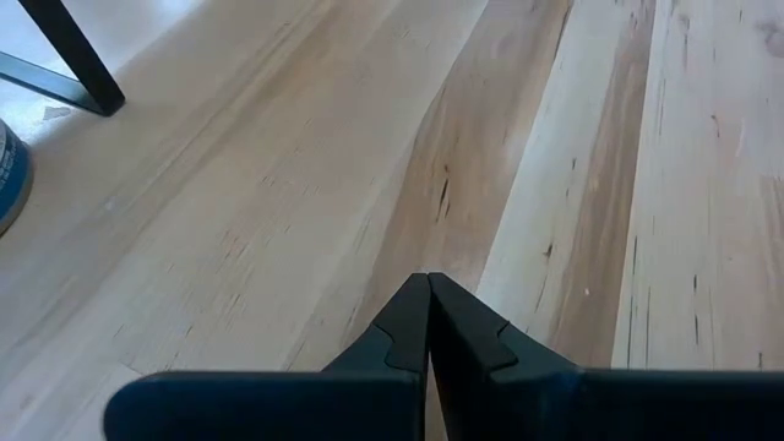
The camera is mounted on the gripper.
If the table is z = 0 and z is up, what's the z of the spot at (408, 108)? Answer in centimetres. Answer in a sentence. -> Relative to the table, the height of the spot at (408, 108) is 0.0 cm.
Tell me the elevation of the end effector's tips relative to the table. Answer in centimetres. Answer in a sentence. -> The tool tip's height over the table is 1.7 cm.
